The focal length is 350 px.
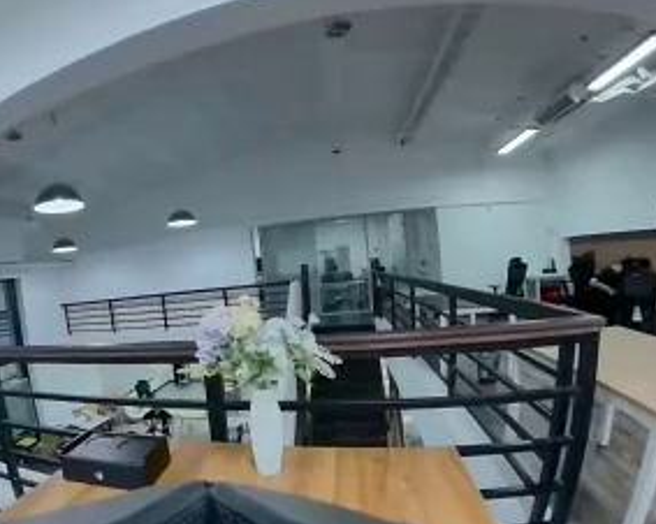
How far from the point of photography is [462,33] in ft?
10.823

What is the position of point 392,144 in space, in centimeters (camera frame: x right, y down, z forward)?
(117.6, -204.0, 636.9)

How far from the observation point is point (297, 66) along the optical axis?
3897 mm

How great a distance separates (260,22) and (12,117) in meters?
1.227

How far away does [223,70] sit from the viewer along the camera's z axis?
12.034ft

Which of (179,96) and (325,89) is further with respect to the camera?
(325,89)

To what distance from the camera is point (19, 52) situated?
3.585ft

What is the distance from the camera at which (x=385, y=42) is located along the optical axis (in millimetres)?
3717

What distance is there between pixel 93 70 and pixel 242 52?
265.9cm

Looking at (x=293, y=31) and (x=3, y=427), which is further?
(x=293, y=31)

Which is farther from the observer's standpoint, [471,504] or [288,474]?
[288,474]

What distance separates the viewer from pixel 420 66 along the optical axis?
4.258 m

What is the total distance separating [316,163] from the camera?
6354 millimetres

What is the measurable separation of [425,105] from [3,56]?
4911mm

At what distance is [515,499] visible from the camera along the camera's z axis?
4.479ft

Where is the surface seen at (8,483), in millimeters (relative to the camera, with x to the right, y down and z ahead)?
(-1792, 1286, 1216)

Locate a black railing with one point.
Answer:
(453, 358)

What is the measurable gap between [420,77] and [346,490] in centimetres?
494.3
